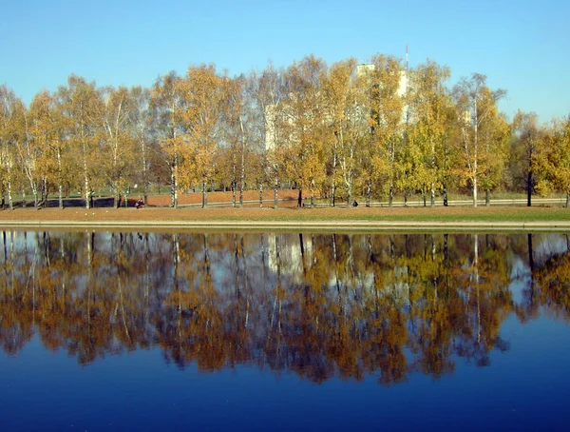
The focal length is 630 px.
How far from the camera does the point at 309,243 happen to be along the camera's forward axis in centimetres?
3553

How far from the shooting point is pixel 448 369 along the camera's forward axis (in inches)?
513

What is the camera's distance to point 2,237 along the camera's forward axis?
43844 millimetres

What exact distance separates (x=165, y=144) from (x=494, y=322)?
145ft

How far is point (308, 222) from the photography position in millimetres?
47406

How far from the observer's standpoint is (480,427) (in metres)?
10.1

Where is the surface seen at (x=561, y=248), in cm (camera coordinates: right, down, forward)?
(1364, 161, 3097)

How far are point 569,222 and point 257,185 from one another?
1695 inches

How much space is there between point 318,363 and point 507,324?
6.00 meters

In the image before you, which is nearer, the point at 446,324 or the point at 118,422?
the point at 118,422

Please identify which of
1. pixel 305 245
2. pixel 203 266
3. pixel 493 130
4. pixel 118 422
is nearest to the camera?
pixel 118 422

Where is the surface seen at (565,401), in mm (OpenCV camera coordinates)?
(4965, 3268, 11117)

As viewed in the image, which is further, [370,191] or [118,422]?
[370,191]

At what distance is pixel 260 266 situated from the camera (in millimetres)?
27031

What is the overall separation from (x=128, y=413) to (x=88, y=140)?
52.4 m

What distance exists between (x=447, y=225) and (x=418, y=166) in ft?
33.4

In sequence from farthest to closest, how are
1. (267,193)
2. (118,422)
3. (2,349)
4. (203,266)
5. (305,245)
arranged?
1. (267,193)
2. (305,245)
3. (203,266)
4. (2,349)
5. (118,422)

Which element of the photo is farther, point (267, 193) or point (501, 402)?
point (267, 193)

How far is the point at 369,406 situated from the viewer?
36.3 ft

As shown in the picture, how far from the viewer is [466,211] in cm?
4656

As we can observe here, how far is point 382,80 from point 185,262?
3117cm

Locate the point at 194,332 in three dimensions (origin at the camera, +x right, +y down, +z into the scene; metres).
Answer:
(-2.31, 2.97, 16.03)

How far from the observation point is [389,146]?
181 ft
